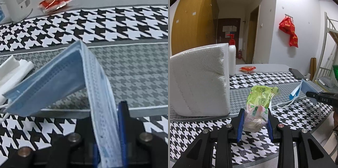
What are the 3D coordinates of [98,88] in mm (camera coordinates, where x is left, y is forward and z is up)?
(-9, 102, -3)

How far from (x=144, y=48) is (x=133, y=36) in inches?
1.30

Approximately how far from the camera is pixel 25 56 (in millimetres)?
257

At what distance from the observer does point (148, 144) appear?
2.89 inches

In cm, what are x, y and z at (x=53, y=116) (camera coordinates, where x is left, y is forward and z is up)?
(3.4, 17.6, -3.6)

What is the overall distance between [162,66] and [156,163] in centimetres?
15.2

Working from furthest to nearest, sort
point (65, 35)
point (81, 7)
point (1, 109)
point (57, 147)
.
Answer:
1. point (81, 7)
2. point (65, 35)
3. point (1, 109)
4. point (57, 147)

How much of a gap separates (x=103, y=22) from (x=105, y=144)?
23.8cm

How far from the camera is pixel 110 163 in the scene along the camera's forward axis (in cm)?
7.8

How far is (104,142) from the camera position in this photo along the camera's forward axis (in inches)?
3.26

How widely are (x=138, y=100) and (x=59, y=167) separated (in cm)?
12.4

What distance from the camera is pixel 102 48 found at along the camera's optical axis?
0.229 m

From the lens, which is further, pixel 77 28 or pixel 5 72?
pixel 77 28

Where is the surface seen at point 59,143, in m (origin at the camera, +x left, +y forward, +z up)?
(0.013, 0.081, -0.031)

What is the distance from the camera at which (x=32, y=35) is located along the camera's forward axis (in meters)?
0.297

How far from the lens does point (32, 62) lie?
0.735ft

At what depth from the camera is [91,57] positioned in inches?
4.51

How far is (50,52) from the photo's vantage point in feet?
0.814

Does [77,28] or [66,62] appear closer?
[66,62]

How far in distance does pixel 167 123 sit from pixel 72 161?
110mm

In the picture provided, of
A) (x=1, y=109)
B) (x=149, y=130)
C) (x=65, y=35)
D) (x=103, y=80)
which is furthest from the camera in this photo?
(x=65, y=35)
